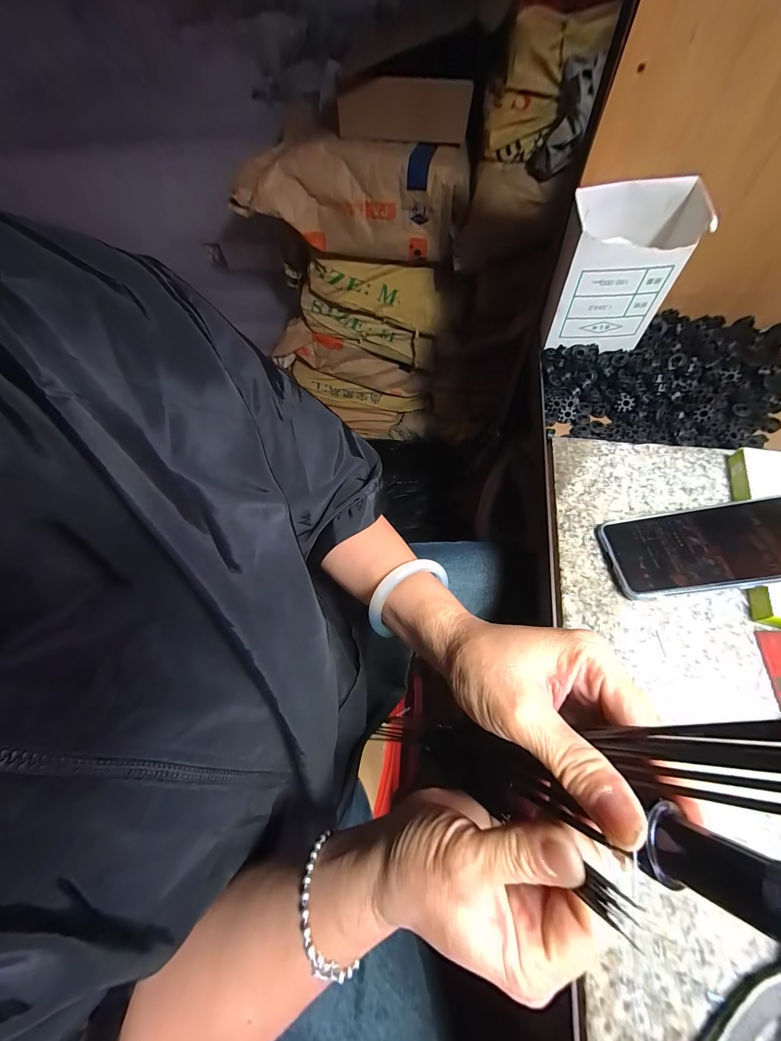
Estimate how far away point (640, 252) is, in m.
0.35
